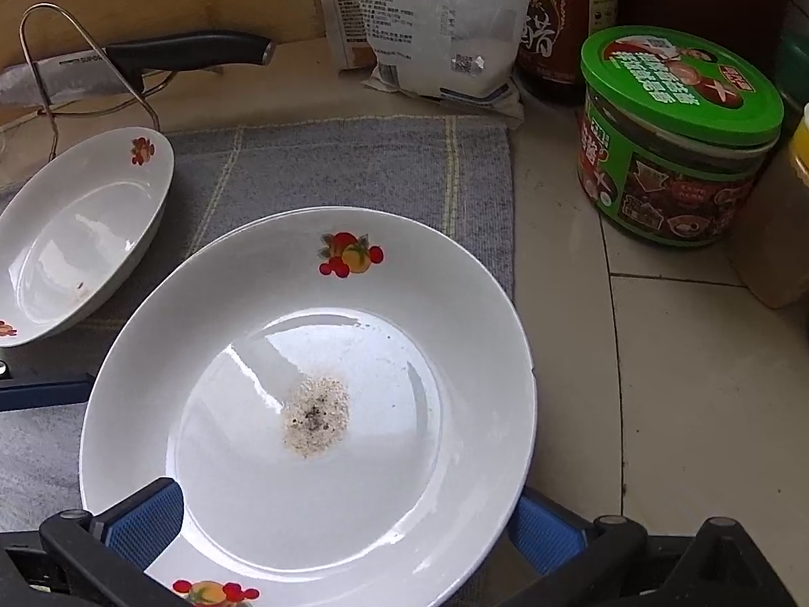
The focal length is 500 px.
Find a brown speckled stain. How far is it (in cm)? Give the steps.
Position in the image: (316, 421)
Edge pixels: (313, 378), (317, 452)
Size in pixels = √((317 - 313)² + (452 - 378)²) = 74 px
True size ≈ 2.9 cm
Distance = focal length × true size / size in pixels = 500 × 2.9 / 74 = 19.6 cm
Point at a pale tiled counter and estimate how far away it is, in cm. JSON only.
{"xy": [632, 340], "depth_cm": 19.5}
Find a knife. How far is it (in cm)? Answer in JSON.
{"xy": [135, 64], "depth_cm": 28.2}
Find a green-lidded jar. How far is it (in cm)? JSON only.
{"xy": [679, 138], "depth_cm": 15.0}
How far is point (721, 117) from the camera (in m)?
0.139
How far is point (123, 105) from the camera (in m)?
0.380
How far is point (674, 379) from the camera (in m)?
0.183
